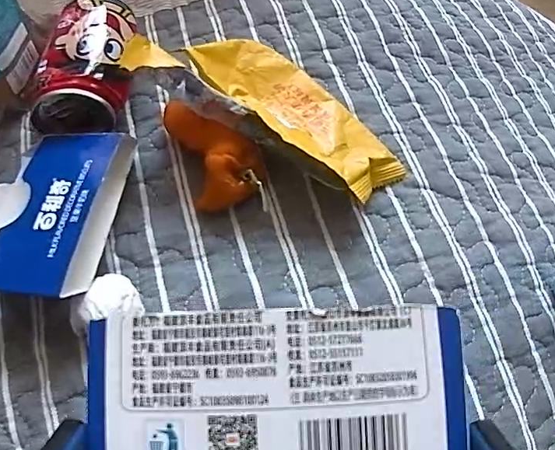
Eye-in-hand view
Please report the distance between the lens and the point at <517, 308>. I need it in cm. A rough figure will do. Don't use digits.
Answer: Twenty-three centimetres.
between the point at <475, 297> and the point at <35, 226> which is further from camera
Answer: The point at <475, 297>.
Say the depth of the point at <492, 326>. I need it in cm. A rough figure will do. Don't use digits.
Answer: Twenty-two centimetres.
How far off is the point at <249, 112> from whoever took this picture (cm)? A rough figure will do. Don't use digits.
Answer: Twenty-three centimetres.
Estimate depth: the point at <124, 240>. I need it in cm. A rough figure will do. Don't use digits.
Answer: Twenty-three centimetres.
how far is the point at <35, 226> from the point at <517, 308> in real life
I need it in cm. A rough figure will do. Don't use digits.
Answer: Twenty-four centimetres.
The point at <451, 209> is how far from the camera (cm)? A rough figure will do. Don't use digits.
Answer: Twenty-five centimetres.
